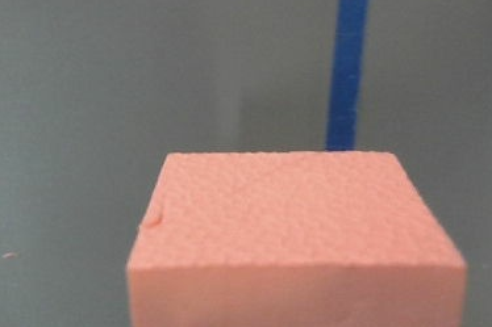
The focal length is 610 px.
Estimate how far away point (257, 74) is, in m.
0.20
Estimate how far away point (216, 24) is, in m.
0.20
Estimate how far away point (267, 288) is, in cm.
11.0
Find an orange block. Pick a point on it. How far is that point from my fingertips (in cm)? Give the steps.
Where the fingertips would meet: at (278, 323), depth ~ 16.0 cm
Orange block: at (295, 271), depth ~ 10.9 cm
Forward = object depth - fingertip depth = 10.9 - 16.0 = -5.1 cm
Right of the fingertips ~ -0.1 cm
Down from the fingertips ~ -2.8 cm
Distance = sqrt(forward**2 + right**2 + down**2) = sqrt((-5.1)**2 + (-0.1)**2 + (-2.8)**2) = 5.8 cm
